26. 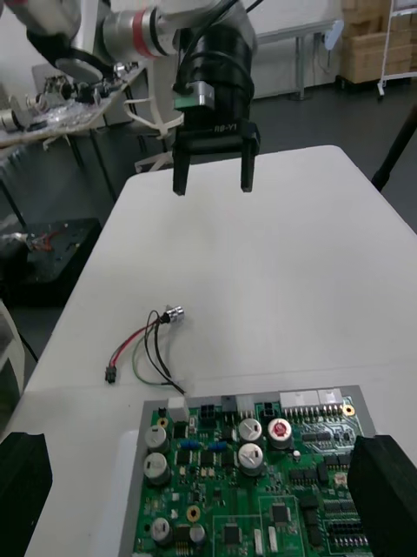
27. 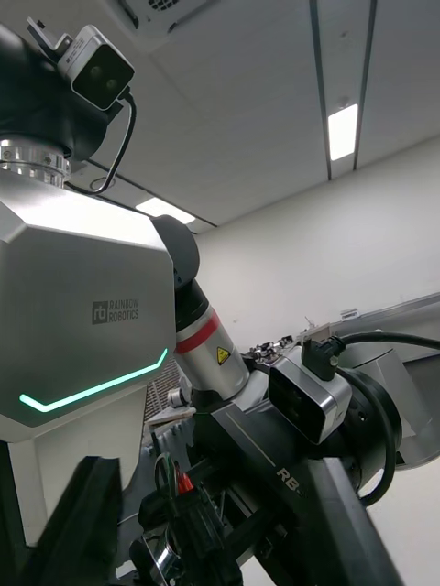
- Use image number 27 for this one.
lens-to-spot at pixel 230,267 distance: 590.9 centimeters
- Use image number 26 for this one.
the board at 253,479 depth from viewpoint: 25.1 centimeters
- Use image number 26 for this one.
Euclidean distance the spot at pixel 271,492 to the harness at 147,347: 34.8 centimeters
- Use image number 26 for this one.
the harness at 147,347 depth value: 55.9 centimeters
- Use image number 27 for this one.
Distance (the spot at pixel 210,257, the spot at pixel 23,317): 592.6 centimeters
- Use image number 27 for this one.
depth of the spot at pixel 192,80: 258.0 centimeters
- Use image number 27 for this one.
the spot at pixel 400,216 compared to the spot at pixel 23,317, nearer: the spot at pixel 23,317
